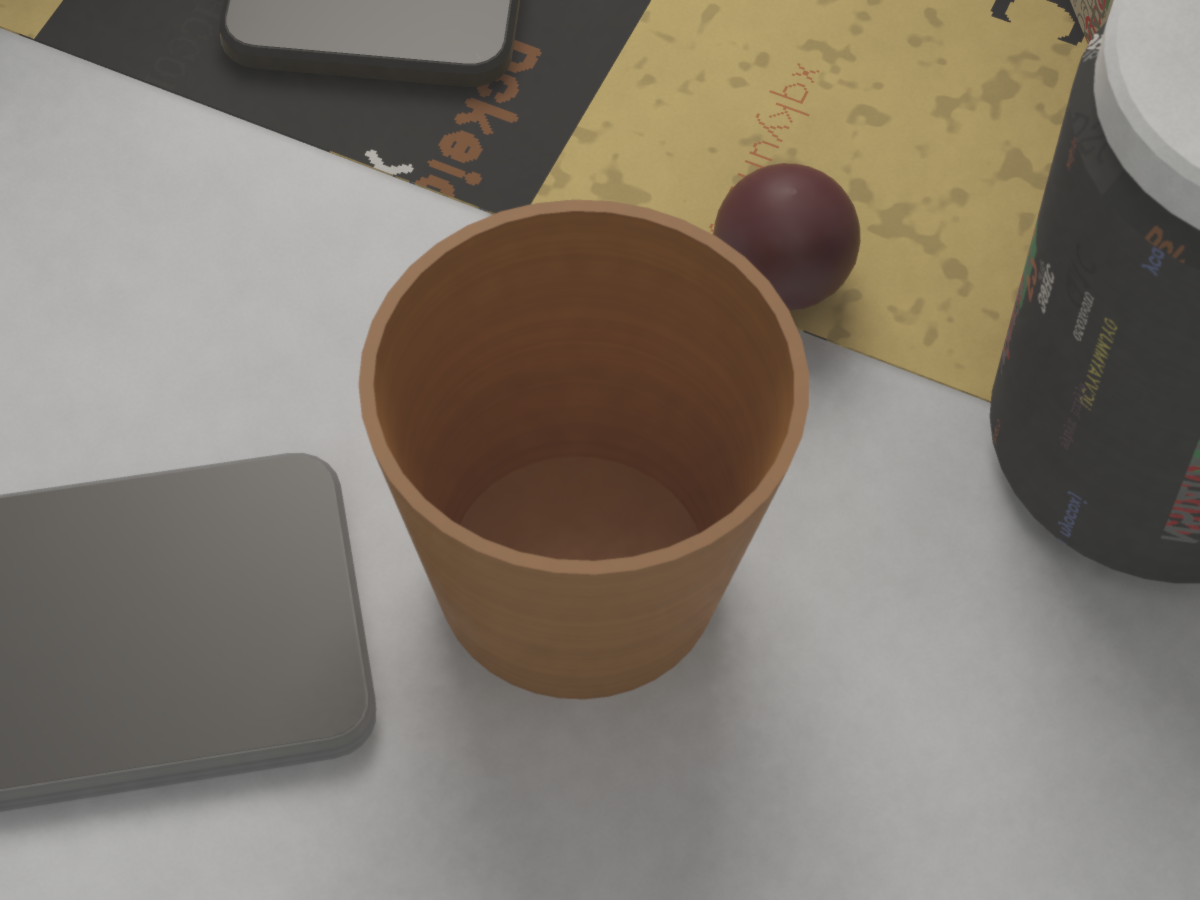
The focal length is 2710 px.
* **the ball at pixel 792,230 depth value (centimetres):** 62.2
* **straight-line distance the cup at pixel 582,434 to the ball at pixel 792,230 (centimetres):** 6.7
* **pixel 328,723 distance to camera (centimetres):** 57.9
